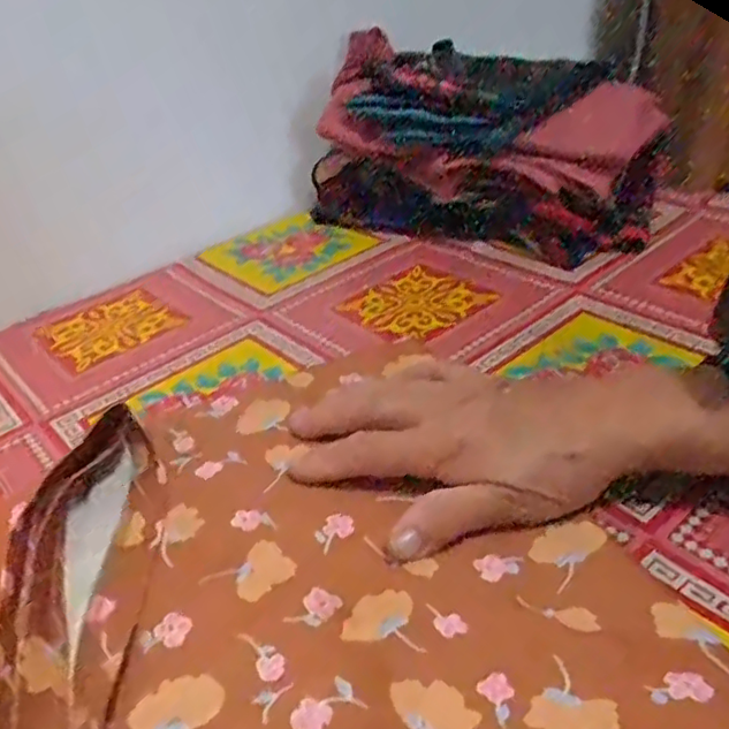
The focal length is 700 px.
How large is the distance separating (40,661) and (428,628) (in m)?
0.147

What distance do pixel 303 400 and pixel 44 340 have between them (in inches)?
8.49

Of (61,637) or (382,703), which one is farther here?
(61,637)

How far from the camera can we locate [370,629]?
0.887 ft

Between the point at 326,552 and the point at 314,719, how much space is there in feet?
0.252

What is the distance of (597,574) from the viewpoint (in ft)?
0.916

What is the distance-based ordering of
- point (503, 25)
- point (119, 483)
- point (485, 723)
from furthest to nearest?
point (503, 25) > point (119, 483) > point (485, 723)

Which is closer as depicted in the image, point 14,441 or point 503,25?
point 14,441

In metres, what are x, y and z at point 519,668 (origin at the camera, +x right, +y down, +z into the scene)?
(0.056, 0.110, 0.253)

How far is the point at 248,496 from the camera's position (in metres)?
0.337

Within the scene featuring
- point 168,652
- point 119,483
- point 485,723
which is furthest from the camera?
point 119,483

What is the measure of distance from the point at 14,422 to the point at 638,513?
34.8 centimetres

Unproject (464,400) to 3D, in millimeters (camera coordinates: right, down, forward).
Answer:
(48, 17, 338)

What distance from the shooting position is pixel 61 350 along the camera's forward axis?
477mm

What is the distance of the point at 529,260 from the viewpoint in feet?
1.679

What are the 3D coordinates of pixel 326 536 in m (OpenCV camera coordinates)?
(-0.017, 0.077, 0.313)

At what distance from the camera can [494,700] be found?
24.4cm

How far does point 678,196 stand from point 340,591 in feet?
1.364

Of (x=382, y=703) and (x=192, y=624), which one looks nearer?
(x=382, y=703)

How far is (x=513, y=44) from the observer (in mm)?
629

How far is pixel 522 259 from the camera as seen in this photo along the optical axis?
1.692 feet

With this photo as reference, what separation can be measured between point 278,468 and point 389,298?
18.0 cm

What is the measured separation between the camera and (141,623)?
0.278 metres
